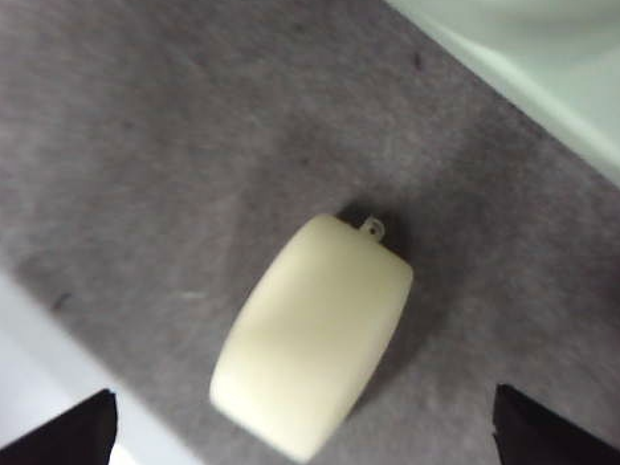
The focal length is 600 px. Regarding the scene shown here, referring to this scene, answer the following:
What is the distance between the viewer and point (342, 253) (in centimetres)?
15.0

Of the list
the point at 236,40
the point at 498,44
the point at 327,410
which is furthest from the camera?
the point at 236,40

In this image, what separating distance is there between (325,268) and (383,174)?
0.041 meters

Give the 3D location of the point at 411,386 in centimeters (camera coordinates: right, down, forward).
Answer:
(3.0, 4.6, 17.6)

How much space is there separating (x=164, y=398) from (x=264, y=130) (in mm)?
95

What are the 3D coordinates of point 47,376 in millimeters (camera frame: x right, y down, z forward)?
(-94, 52, 210)

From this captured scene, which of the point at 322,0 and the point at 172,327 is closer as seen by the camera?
the point at 322,0

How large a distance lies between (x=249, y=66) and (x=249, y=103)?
0.43 inches

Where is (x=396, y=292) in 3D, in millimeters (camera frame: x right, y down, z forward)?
(21, 15, 147)

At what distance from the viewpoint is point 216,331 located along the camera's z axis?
7.54 inches

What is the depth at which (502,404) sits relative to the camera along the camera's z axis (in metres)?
0.115

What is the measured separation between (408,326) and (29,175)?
5.40 inches

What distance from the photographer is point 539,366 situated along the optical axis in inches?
6.50

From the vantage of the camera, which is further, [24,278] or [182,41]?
[24,278]

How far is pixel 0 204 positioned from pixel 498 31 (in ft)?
0.582

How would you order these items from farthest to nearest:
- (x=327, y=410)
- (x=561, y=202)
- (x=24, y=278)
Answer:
(x=24, y=278), (x=561, y=202), (x=327, y=410)

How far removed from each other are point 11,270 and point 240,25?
4.61 inches

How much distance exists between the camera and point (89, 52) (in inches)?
7.74

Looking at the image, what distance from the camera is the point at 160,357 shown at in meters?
0.198

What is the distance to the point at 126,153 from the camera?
0.195m

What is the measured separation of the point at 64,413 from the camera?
0.107 m

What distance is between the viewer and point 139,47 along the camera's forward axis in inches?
7.55
